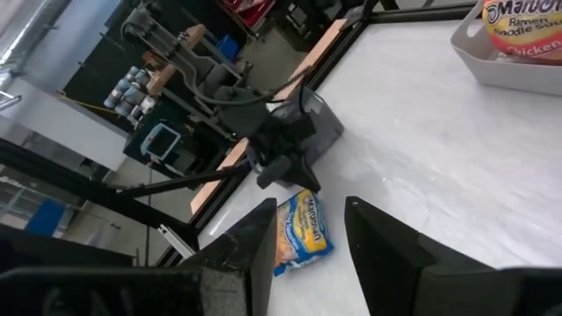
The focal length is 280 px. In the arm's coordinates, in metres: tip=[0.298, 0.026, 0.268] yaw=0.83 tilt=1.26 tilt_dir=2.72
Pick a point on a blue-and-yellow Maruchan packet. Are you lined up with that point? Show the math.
Blue-and-yellow Maruchan packet: at (303, 237)
Going straight down, the gripper lands: below the picture
Offset right in the picture ≈ -0.199 m
Offset up in the picture ≈ 0.154 m
Picture right, in the arm's axes = (cos(yaw), sin(yaw)) = (cos(0.83), sin(0.83)) = (0.675, 0.738)
Picture up, in the arm's axes = (-sin(yaw), cos(yaw)) = (-0.738, 0.675)
Move = offset right × picture right + offset up × picture up = -0.199 × (0.675, 0.738) + 0.154 × (-0.738, 0.675) = (-0.248, -0.043) m
Goal = tip + move = (0.298, 0.026) + (-0.248, -0.043) = (0.050, -0.017) m
Distance to move = √((-0.248)² + (-0.043)²) = 0.252 m
Lined up (within 0.02 m)? 0.252 ≥ 0.02, so no
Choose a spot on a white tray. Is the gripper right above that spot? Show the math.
White tray: at (537, 78)
Going straight down, the gripper lands: below the picture
Offset right in the picture ≈ 0.147 m
Offset up in the picture ≈ 0.224 m
Picture right, in the arm's axes = (cos(yaw), sin(yaw)) = (cos(0.83), sin(0.83)) = (0.675, 0.738)
Picture up, in the arm's axes = (-sin(yaw), cos(yaw)) = (-0.738, 0.675)
Move = offset right × picture right + offset up × picture up = 0.147 × (0.675, 0.738) + 0.224 × (-0.738, 0.675) = (-0.066, 0.260) m
Goal = tip + move = (0.298, 0.026) + (-0.066, 0.260) = (0.232, 0.286) m
Distance to move = √((-0.066)² + 0.260²) = 0.268 m
Lined up (within 0.02 m)? 0.268 ≥ 0.02, so no
